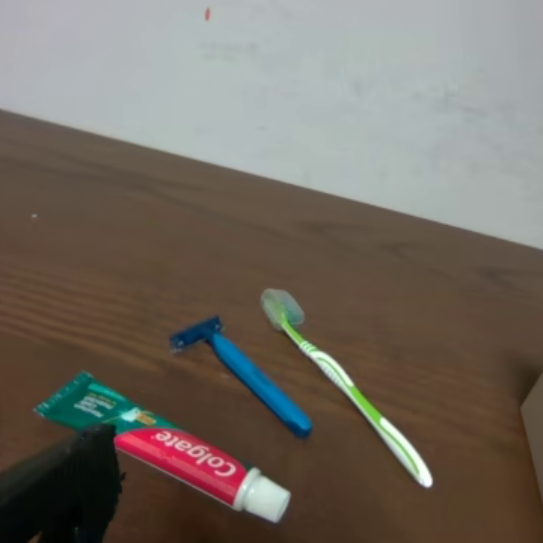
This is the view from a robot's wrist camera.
gripper advance to level with the green toothbrush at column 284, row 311	0.259m.
the toothpaste tube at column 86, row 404 offset left or right of the gripper	Left: 0.144m.
end effector approach distance the toothpaste tube	0.141m.
left or right from the fingertips to the green toothbrush	Left.
end effector tip to the blue razor distance	0.268m.
